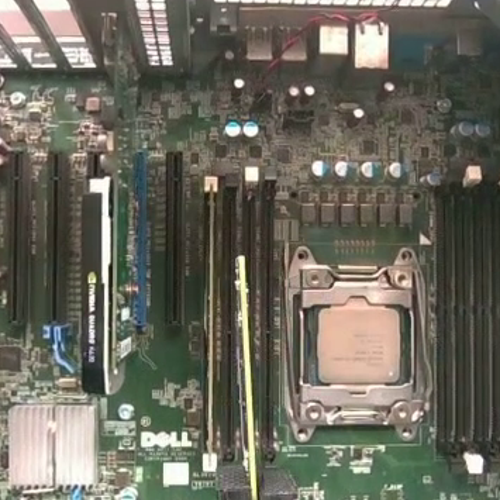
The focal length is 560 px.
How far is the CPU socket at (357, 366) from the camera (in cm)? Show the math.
Actual span ≈ 8.3 cm
Opposite edges: (357, 266), (357, 424)
Apparent span = 424 - 266 = 158 px
Depth = focal length * actual span / apparent span = 560 * 8.3 / 158 = 29.4 cm
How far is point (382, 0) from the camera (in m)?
0.26
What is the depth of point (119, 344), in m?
0.23
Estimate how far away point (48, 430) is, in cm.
28.2
